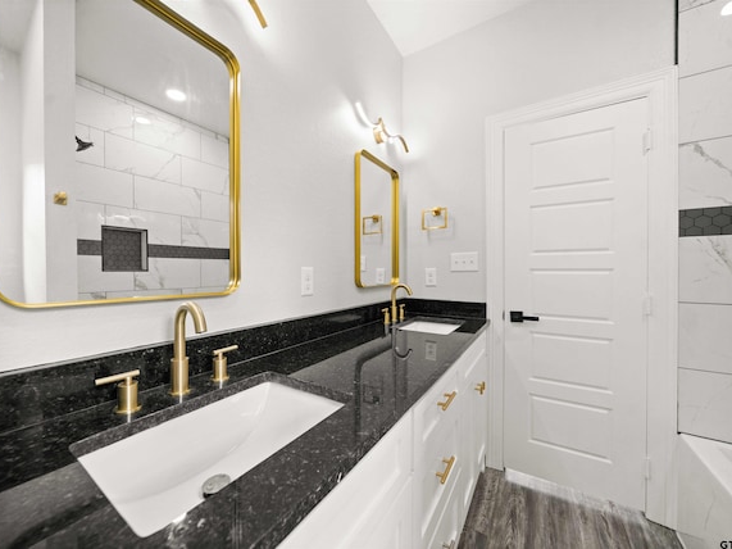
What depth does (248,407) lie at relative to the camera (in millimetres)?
822

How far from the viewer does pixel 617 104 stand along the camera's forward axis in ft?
5.40

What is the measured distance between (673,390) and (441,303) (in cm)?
114

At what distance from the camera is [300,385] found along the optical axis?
825 mm

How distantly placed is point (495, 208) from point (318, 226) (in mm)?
1096

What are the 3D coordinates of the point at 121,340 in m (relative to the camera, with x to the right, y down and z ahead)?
(-0.59, 0.16, 0.74)

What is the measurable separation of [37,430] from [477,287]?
192 cm

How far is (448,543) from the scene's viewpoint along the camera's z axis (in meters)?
1.13

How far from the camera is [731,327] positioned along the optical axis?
143 centimetres

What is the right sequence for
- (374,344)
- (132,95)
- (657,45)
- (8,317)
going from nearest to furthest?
(8,317) < (132,95) < (374,344) < (657,45)

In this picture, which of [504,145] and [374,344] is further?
[504,145]

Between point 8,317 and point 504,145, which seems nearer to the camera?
point 8,317

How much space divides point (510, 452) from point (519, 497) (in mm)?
232

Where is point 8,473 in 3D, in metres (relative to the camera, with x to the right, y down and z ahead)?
(-0.52, 0.29, 0.44)

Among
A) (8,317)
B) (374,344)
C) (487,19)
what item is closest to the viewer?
(8,317)

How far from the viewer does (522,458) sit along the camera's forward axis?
1.85 meters

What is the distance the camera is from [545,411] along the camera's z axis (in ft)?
5.91

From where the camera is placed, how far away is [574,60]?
1.75 metres

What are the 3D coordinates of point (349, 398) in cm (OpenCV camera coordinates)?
(-4, 29, 74)

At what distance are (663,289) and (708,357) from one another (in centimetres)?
33

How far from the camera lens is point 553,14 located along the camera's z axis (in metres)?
1.80

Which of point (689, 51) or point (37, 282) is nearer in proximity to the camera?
point (37, 282)

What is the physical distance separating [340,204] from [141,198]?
91 cm
